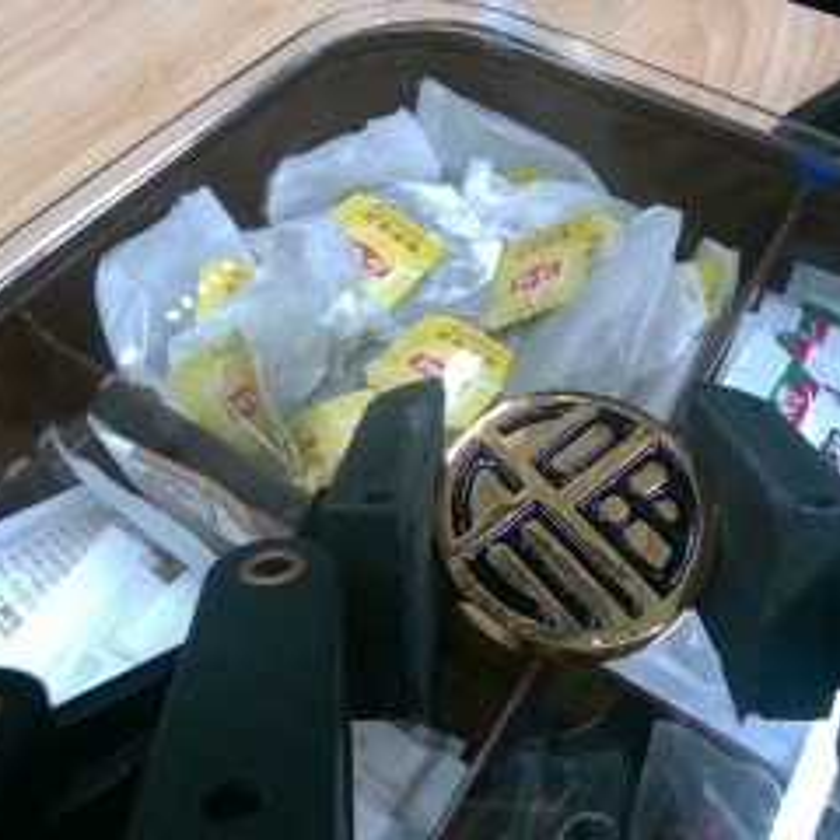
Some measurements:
<question>Which way, left or right, is the wrong direction to pan the camera to centre the dark round foil-wrapped disc?</question>
<answer>Left</answer>
<question>For a narrow frame that holds only half the photo, left or right, which half should go in so the dark round foil-wrapped disc is excluded?</question>
<answer>Left</answer>
